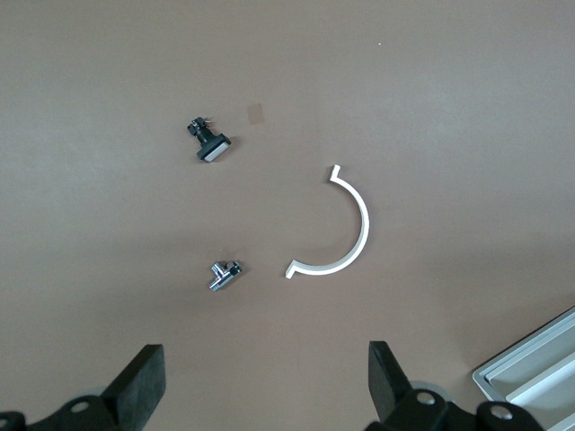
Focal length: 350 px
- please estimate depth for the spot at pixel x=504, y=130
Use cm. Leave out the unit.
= 53.7
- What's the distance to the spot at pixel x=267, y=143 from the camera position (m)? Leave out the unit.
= 0.545
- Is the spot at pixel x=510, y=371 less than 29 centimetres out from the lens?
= No.
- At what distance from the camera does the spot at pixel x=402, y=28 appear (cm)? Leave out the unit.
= 51.9
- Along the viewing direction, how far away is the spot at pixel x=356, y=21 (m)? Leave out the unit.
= 0.519
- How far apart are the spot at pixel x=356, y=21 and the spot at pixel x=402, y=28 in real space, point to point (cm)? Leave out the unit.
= 7.1
